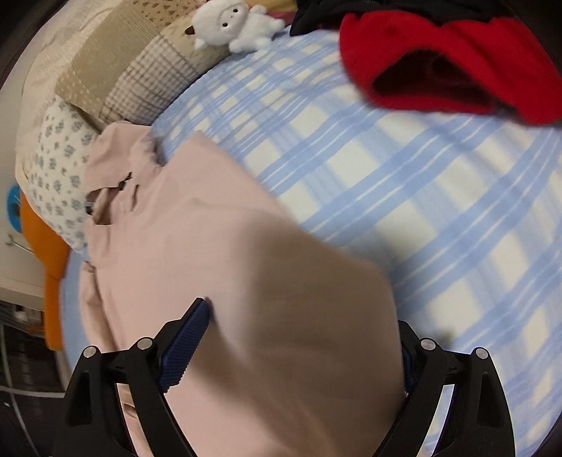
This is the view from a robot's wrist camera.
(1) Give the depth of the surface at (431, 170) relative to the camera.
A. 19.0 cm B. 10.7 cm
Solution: B.
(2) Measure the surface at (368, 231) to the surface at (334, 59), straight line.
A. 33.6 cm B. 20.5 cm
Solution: B.
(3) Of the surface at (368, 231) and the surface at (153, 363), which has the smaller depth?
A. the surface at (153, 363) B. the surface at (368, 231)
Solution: A.
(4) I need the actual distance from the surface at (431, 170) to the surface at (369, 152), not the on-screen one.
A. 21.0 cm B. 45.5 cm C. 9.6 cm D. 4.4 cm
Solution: D.
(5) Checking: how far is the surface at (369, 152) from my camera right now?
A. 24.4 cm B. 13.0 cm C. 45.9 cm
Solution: B.
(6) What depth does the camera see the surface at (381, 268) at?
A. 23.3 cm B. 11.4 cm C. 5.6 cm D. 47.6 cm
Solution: B.
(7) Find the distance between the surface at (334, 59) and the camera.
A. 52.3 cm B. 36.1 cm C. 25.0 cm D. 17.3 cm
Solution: D.
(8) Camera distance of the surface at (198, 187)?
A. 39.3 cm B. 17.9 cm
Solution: B.
